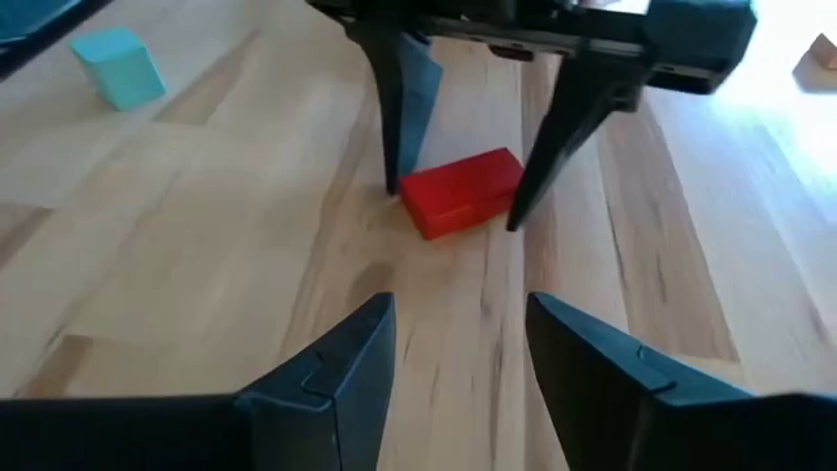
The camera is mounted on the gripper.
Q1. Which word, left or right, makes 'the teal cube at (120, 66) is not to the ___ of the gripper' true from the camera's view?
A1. Right.

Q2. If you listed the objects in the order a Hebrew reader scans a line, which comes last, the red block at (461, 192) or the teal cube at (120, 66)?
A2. The teal cube.

